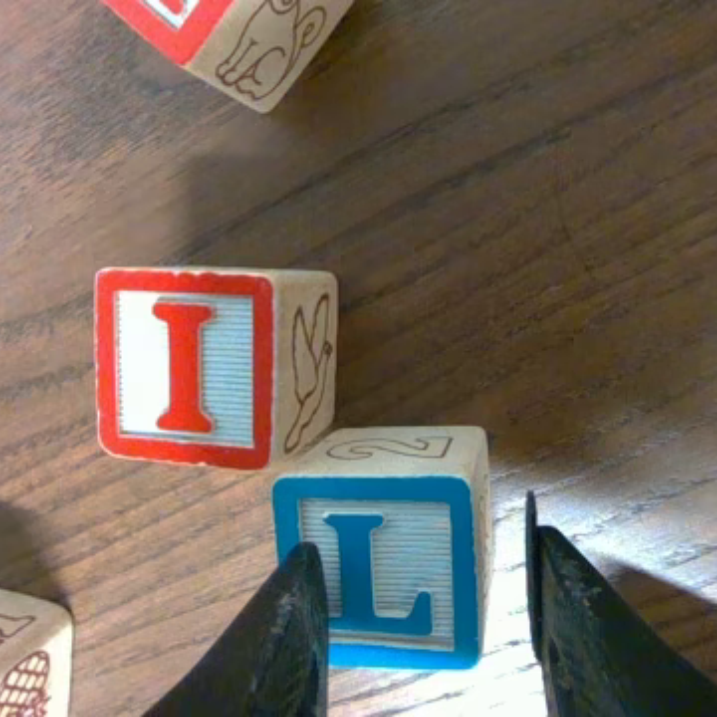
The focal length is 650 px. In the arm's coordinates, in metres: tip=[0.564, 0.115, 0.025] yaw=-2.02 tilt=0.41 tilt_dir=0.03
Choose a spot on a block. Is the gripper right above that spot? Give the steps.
Block: pixel (381, 496)
Spot straight below the gripper: (406, 593)
Gap right in the image ~ -0.004 m
Gap up in the image ~ 0.015 m
Image right, in the arm's axes = (cos(yaw), sin(yaw)) = (cos(-2.02), sin(-2.02)) = (-0.434, -0.901)
Image up, in the arm's axes = (-sin(yaw), cos(yaw)) = (0.901, -0.434)
Move = gap right * image right + gap up * image up = -0.004 * (-0.434, -0.901) + 0.015 * (0.901, -0.434) = (0.015, -0.003) m
Target = tip + move = (0.564, 0.115) + (0.015, -0.003) = (0.579, 0.112) m
Length of the move = sqrt(0.015**2 + (-0.003)**2) = 0.015 m
Lined up (within 0.02 m)? 0.015 < 0.02, so yes
